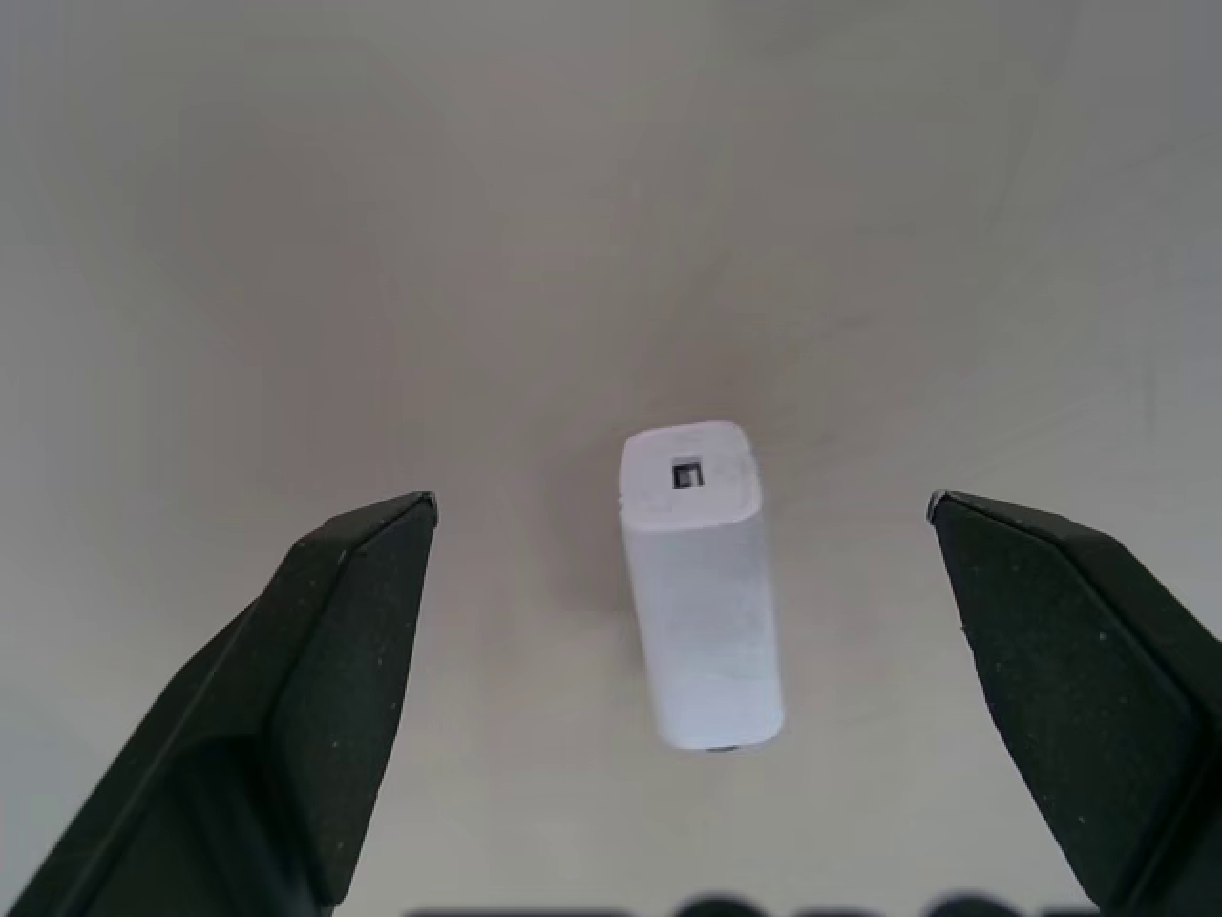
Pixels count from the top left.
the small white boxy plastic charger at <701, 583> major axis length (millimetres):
51
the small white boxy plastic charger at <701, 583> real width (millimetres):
20
